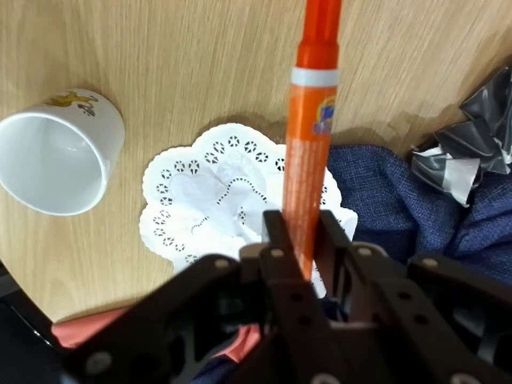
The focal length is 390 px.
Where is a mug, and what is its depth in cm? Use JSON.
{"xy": [55, 154], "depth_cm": 38.5}
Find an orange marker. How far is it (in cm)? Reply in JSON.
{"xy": [312, 125], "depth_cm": 14.7}
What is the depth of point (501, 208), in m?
0.361
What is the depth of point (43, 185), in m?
0.347
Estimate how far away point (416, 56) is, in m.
0.330
